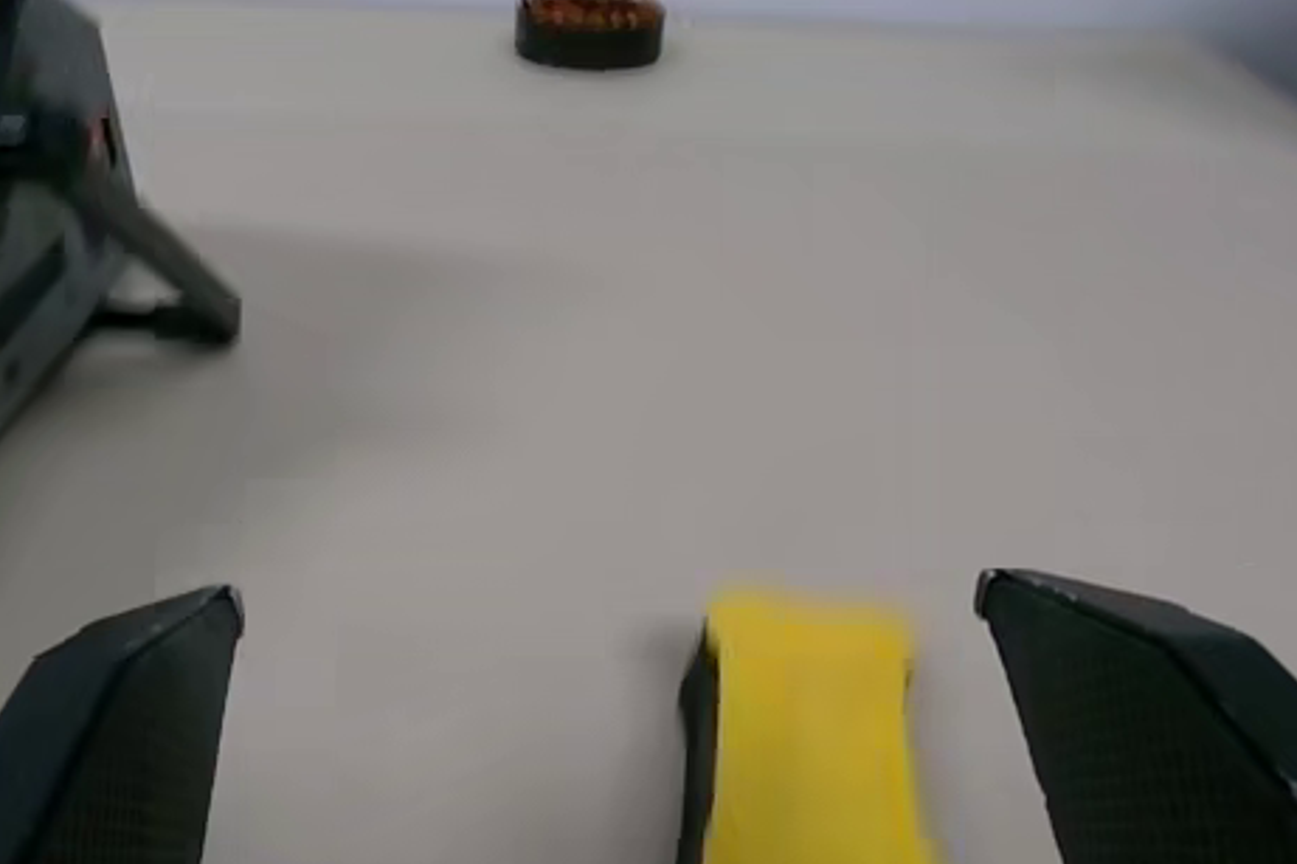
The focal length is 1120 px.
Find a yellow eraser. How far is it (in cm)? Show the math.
Location: (820, 797)
Endpoints: (684, 798), (922, 818)
Apparent span = sqrt((922 - 684)^2 + (818 - 798)^2) = 239 px
Actual span: about 3.8 cm
Distance = focal length * actual span / apparent span = 1120 * 3.8 / 239 = 17.8 cm
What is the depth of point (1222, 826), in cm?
6.9
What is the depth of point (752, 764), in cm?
18.6
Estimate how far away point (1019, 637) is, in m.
0.100
